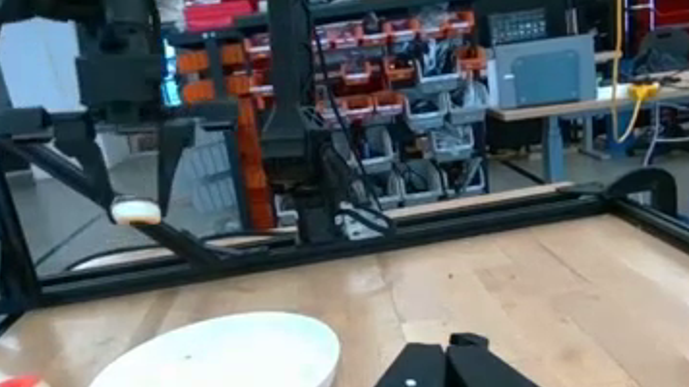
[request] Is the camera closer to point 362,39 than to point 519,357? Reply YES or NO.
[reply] NO
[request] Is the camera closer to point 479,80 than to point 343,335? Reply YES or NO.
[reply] NO
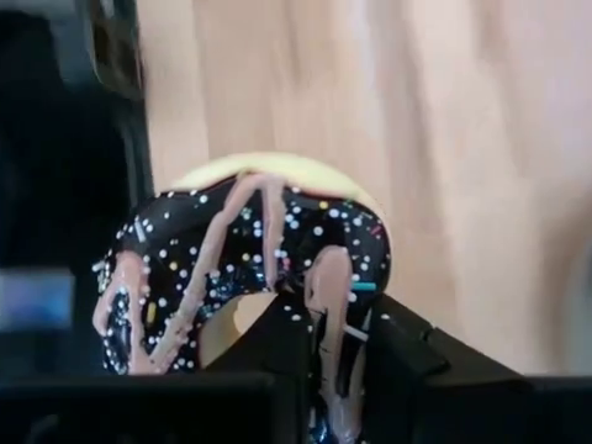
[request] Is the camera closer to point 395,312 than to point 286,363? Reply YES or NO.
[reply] NO
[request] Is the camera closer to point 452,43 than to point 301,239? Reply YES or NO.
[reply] NO
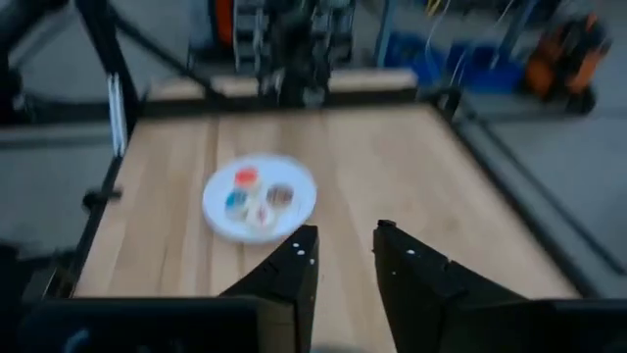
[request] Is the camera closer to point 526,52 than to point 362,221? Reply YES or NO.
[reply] NO
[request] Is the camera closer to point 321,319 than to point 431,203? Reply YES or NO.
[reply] YES
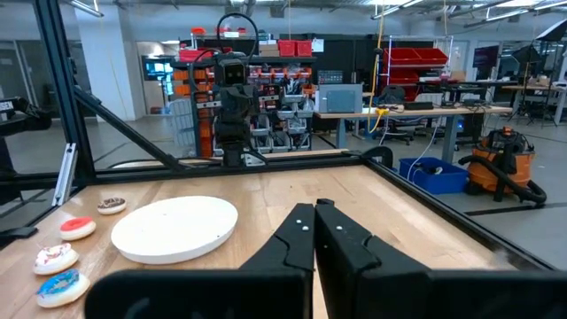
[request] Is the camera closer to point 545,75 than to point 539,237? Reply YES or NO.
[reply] NO
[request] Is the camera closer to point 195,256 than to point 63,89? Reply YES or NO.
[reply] YES
